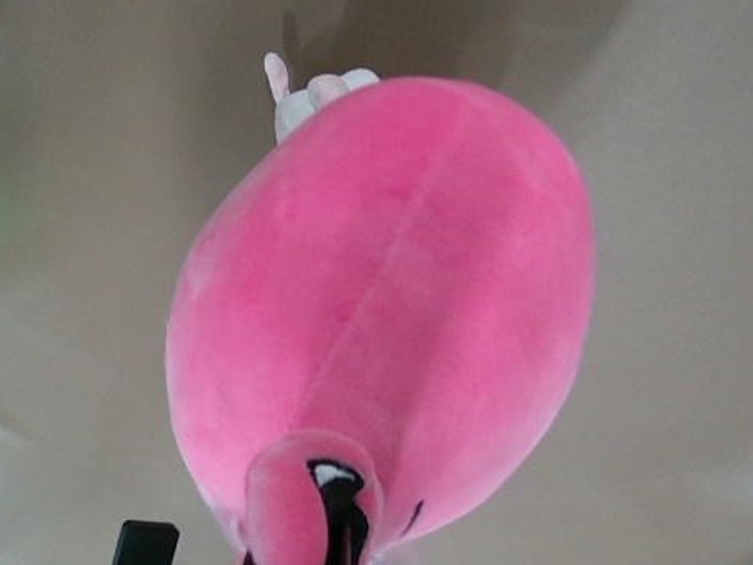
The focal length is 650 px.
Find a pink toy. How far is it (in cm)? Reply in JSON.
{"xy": [378, 317], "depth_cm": 17.8}
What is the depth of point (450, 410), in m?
0.18
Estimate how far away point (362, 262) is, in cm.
18.4
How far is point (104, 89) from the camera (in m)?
0.55
